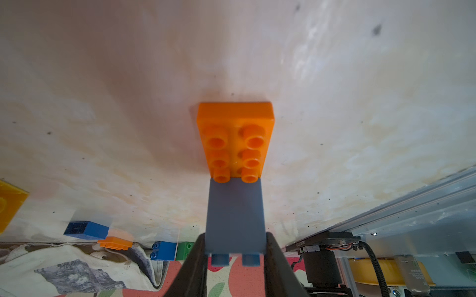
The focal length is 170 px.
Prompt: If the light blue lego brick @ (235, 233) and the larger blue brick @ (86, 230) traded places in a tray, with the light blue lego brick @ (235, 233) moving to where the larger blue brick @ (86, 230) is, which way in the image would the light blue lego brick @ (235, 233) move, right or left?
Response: Left

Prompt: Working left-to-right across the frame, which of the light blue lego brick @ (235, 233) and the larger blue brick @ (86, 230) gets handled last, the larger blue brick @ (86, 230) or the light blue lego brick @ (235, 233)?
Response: The light blue lego brick

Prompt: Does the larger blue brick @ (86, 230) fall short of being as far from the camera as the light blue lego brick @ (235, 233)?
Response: No

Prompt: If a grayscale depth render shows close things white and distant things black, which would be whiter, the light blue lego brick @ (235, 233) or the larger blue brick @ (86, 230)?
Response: The light blue lego brick

